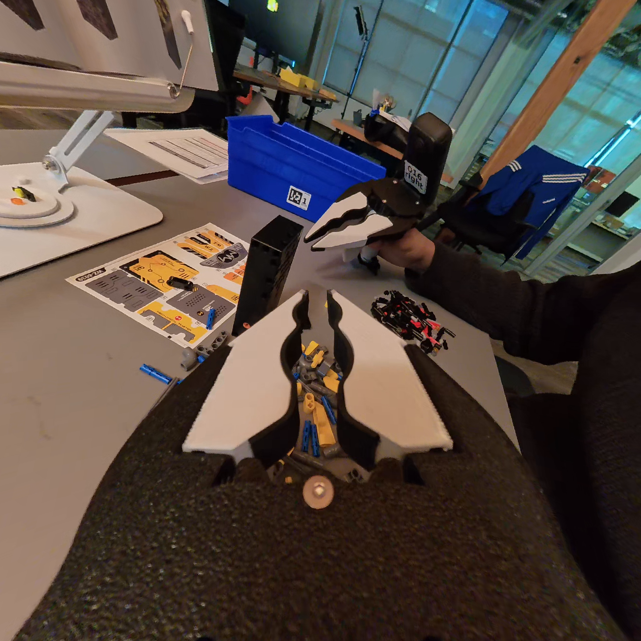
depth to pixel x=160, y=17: 25 centimeters
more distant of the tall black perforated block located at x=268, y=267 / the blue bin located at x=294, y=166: the blue bin
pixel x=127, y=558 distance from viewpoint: 4 centimeters
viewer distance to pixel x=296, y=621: 4 centimeters
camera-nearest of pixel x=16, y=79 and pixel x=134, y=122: pixel x=16, y=79
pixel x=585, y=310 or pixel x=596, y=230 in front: pixel x=585, y=310
